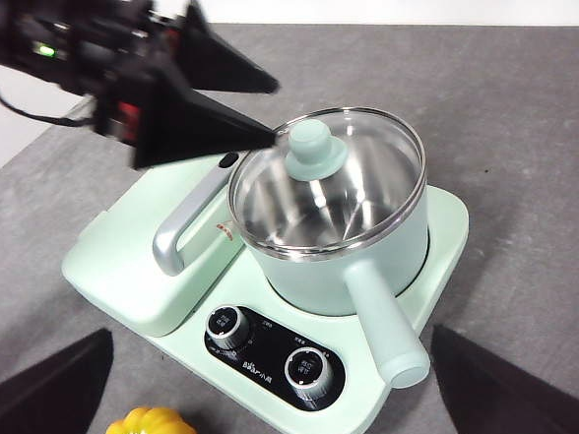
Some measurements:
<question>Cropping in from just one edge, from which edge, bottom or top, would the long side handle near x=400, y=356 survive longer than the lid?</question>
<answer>top</answer>
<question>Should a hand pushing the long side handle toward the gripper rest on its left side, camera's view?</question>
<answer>no</answer>
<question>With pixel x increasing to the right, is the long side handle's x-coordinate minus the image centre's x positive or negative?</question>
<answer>positive</answer>
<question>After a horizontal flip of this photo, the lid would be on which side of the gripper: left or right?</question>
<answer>left</answer>
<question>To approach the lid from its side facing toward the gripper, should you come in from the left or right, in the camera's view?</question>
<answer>left</answer>
